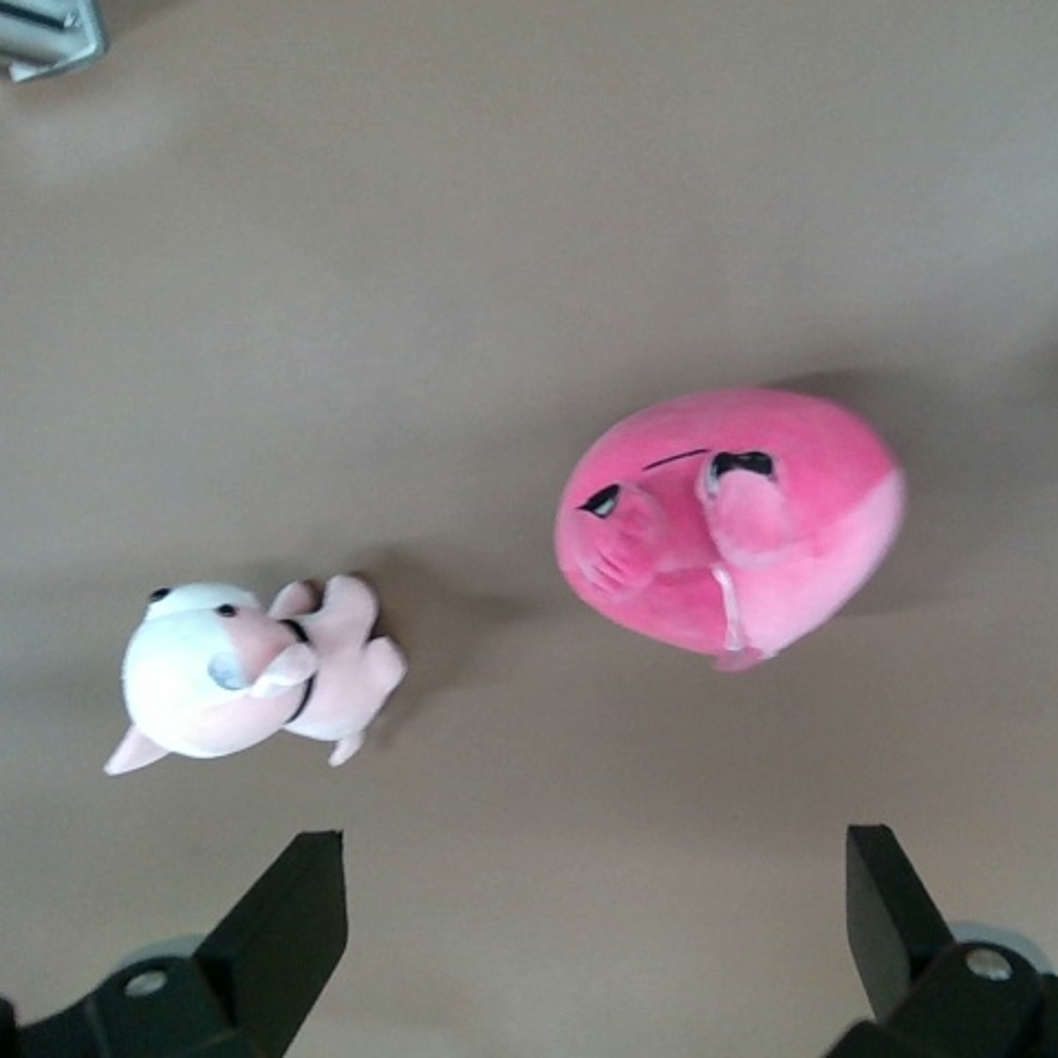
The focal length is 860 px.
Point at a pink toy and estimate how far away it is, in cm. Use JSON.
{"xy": [728, 516], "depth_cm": 35.6}
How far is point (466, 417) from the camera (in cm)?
58.9
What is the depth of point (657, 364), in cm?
53.9
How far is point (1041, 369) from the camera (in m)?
0.475
